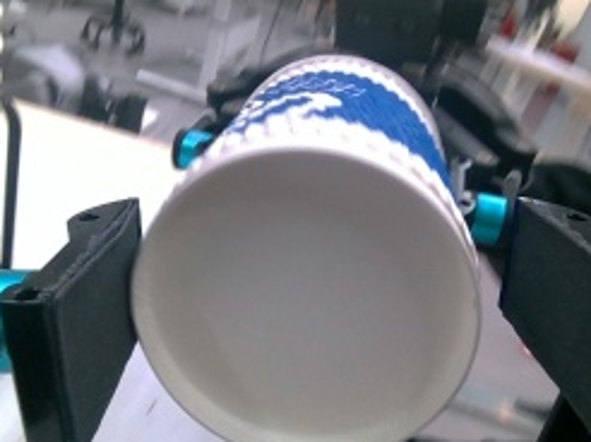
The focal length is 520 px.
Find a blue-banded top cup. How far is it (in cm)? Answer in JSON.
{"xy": [308, 301], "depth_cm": 8.0}
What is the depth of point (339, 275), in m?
0.078
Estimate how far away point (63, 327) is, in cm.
7.0
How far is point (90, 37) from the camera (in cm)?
302.6
